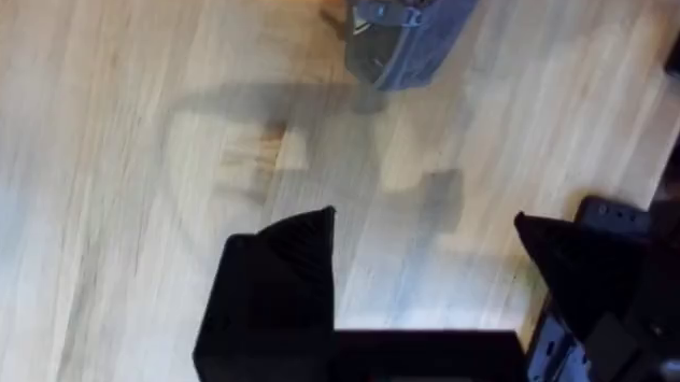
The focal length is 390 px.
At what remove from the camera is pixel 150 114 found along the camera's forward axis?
325 millimetres

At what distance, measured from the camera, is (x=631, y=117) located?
36.9 cm

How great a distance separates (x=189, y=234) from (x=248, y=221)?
0.052 meters

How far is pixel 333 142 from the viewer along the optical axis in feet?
1.128

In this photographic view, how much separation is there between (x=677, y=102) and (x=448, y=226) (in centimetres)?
24.5

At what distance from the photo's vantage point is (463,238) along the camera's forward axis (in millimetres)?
372

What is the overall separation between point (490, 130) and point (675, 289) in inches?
9.02

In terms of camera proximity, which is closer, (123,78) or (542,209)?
(123,78)

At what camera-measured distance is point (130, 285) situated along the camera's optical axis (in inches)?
13.62

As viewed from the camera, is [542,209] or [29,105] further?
[542,209]

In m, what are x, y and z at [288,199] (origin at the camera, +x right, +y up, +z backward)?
(-0.045, -0.008, -0.348)

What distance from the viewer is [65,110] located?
31.8 centimetres

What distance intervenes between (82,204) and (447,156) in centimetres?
32.0

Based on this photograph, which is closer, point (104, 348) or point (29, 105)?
point (29, 105)

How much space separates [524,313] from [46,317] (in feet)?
1.463

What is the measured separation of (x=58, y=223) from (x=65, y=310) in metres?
0.079

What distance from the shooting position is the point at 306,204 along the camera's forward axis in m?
0.350

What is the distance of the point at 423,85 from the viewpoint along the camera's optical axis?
0.342 metres

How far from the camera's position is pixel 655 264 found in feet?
0.520

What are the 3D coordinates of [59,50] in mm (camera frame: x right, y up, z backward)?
(-223, 112, -311)

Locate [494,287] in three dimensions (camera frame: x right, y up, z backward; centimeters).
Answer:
(15.1, -9.5, -38.4)
